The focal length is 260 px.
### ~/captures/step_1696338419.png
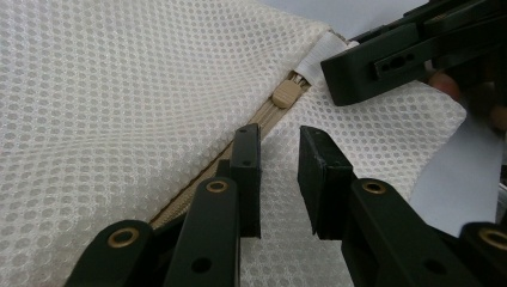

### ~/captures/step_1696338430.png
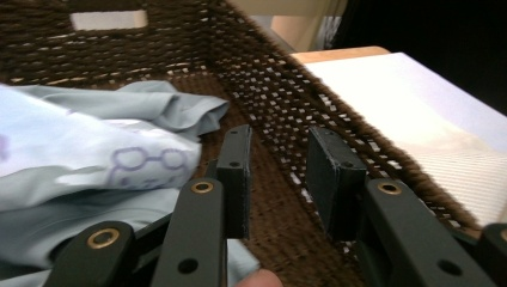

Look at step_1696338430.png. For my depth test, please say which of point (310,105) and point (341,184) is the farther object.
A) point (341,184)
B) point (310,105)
B) point (310,105)
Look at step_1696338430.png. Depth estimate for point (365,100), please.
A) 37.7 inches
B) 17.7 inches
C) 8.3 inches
B) 17.7 inches
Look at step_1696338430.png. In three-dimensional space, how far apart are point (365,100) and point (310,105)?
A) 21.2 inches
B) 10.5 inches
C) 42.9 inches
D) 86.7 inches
B) 10.5 inches
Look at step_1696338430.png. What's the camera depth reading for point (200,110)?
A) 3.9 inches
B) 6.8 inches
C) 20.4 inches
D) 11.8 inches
D) 11.8 inches
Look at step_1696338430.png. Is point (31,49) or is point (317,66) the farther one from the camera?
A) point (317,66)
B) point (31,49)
A) point (317,66)
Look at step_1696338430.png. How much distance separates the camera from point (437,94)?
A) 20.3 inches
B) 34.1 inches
A) 20.3 inches
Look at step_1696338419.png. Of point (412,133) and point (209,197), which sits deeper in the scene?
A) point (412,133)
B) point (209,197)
A) point (412,133)
